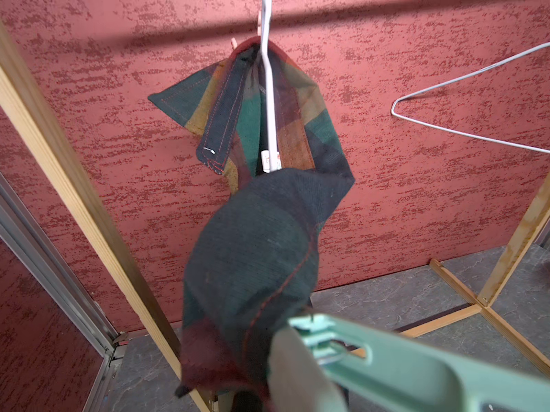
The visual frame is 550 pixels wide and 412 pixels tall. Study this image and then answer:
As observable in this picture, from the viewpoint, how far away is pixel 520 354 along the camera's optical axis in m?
0.44

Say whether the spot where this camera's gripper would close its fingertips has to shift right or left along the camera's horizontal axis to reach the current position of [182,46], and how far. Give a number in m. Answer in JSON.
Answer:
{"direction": "left", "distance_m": 0.124}

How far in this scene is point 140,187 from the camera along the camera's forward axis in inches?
15.60

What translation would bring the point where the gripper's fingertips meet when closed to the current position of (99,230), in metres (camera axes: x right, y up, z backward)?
(-0.151, 0.030, -0.104)

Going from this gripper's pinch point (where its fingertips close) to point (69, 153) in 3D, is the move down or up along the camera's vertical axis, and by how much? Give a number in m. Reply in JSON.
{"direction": "up", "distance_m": 0.088}

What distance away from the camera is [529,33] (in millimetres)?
373

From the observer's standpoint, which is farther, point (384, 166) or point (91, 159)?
point (384, 166)

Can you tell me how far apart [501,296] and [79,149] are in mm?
894

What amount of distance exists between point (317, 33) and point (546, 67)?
439mm

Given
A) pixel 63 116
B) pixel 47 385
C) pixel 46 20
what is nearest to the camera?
pixel 46 20

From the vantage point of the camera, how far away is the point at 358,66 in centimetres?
35.3

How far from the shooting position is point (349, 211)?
49.4 centimetres

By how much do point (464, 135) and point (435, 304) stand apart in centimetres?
35.6

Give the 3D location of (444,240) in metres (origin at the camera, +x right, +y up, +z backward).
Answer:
(0.441, -0.084, -0.595)

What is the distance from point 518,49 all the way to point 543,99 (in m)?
0.14

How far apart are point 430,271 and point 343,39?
0.57m

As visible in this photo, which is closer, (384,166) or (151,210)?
(151,210)

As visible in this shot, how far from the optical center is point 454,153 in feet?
1.53

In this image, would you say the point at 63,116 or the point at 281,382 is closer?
the point at 281,382

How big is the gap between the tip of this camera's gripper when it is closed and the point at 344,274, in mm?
545

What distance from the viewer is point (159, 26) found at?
29.4 cm

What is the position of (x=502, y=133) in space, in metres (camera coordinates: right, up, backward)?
(0.462, 0.139, -0.461)

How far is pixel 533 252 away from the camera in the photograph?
0.63 m

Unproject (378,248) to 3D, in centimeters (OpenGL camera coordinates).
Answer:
(25.5, -9.8, -56.7)

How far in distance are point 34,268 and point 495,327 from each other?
35.09 inches

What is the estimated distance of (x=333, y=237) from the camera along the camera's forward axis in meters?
0.53

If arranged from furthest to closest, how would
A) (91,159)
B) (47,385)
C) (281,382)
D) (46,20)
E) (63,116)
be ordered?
(47,385), (91,159), (63,116), (46,20), (281,382)
